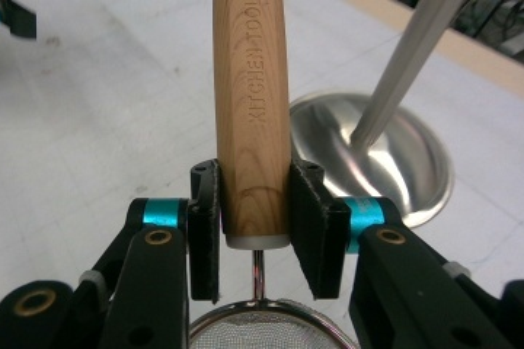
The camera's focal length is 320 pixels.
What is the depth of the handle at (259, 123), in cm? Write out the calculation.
Actual span ≈ 2.1 cm
Edge pixels: (217, 125), (289, 123)
Apparent span = sqrt((289 - 217)^2 + (125 - 123)^2) = 72 px
Distance from the camera = focal length * actual span / apparent span = 320 * 2.1 / 72 = 9.3 cm
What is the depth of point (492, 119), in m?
0.283
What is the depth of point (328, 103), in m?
0.289
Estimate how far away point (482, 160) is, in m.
0.257
